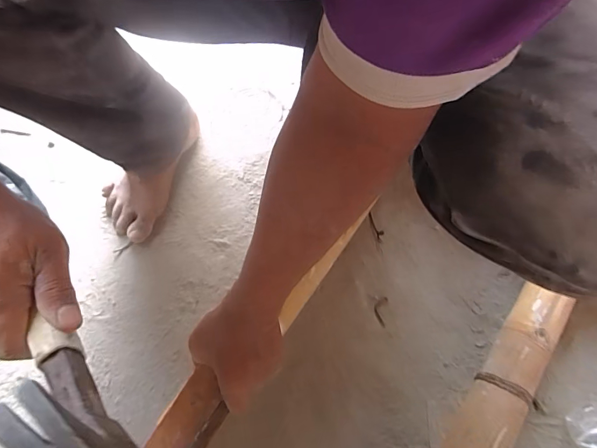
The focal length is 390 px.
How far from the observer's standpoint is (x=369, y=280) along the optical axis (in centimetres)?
56.5

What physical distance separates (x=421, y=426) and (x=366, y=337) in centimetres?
12.0

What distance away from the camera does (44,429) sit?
0.530 ft

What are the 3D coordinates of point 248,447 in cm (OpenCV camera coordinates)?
(-6.3, 26.9, 46.9)

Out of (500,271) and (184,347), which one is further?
(500,271)

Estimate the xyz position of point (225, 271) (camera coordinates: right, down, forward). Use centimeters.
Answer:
(-10.8, 6.8, 55.4)

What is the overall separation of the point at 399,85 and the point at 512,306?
47.0 centimetres

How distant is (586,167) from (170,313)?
18.74 inches

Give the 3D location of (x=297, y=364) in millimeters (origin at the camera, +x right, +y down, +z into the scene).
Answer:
(-4, 185, 515)

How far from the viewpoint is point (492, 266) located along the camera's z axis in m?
0.591

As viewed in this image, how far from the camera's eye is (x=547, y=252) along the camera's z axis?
9.72 inches

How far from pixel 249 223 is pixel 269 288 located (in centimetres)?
25.2

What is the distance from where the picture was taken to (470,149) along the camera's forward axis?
272mm

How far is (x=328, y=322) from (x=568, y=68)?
39.5 cm

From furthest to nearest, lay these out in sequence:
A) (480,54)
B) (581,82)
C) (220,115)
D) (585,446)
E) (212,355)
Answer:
(220,115)
(585,446)
(212,355)
(581,82)
(480,54)

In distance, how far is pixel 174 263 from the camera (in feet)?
1.811

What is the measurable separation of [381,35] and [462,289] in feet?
1.568

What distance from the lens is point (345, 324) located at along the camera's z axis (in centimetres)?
54.1

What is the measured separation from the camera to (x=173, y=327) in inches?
20.39

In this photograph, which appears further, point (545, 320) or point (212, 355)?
point (545, 320)

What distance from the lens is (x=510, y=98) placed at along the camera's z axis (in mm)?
253

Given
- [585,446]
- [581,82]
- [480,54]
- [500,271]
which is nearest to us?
[480,54]
